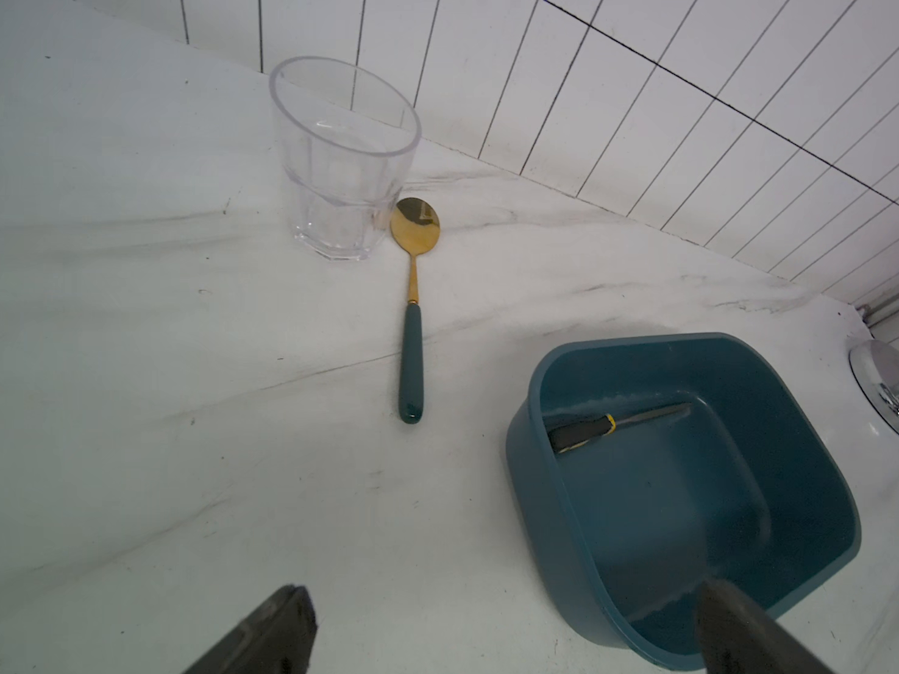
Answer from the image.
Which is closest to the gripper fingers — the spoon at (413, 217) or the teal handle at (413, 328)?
I'd say the teal handle.

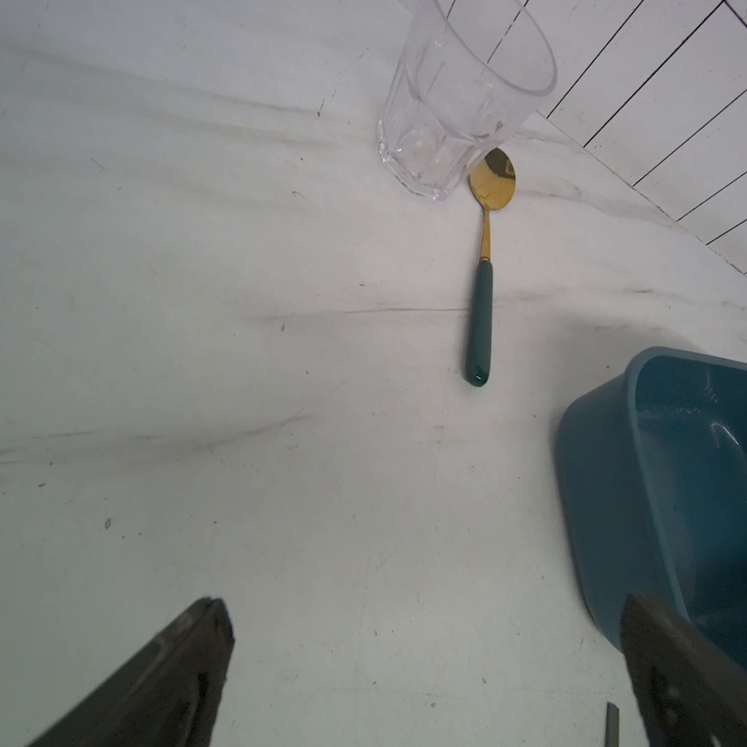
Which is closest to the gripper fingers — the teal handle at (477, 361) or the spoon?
I'd say the teal handle.

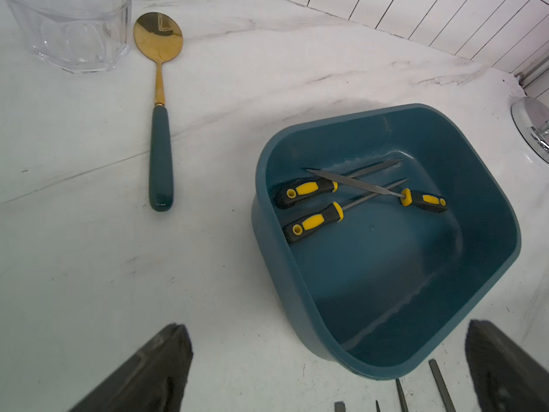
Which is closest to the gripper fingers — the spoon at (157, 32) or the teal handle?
I'd say the teal handle.

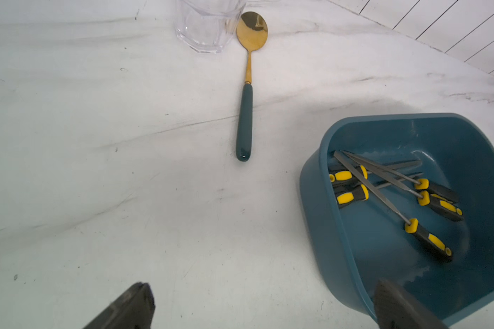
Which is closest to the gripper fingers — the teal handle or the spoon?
I'd say the teal handle.

